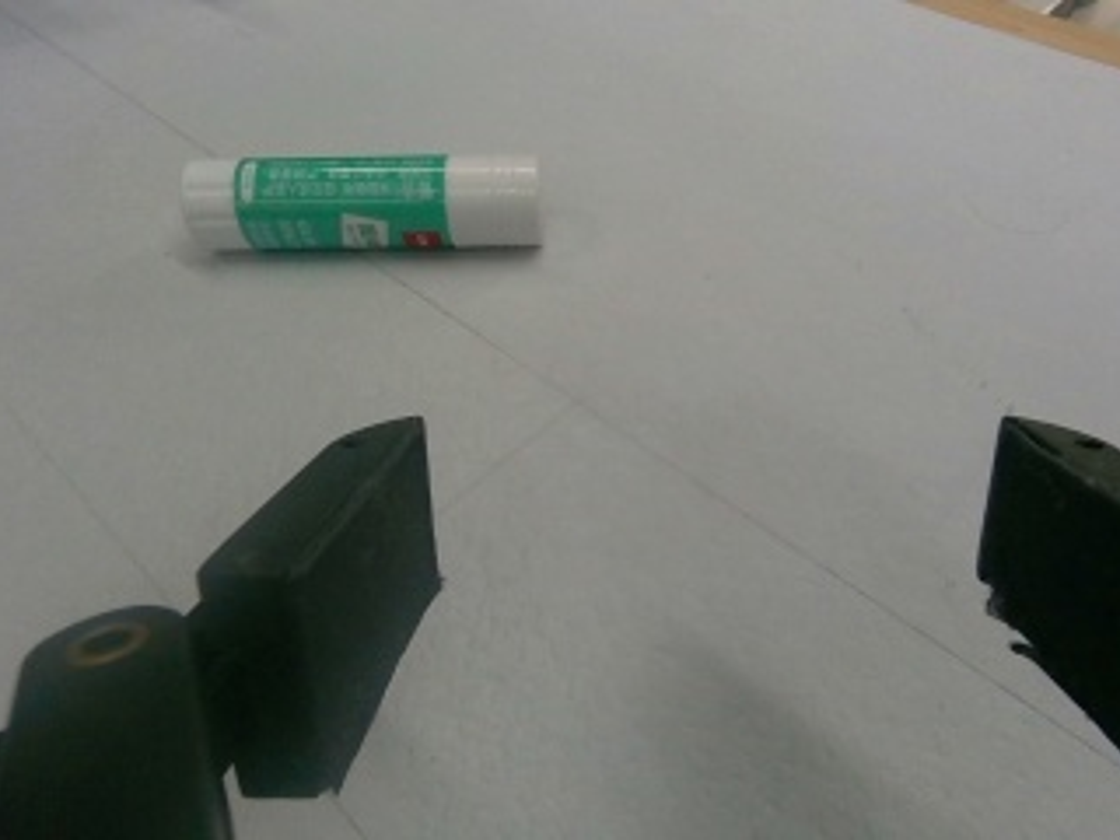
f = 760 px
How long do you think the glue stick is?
It's 9.5 cm long.
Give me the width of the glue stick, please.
My estimate is 2.3 cm.
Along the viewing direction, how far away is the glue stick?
20.7 cm, roughly.
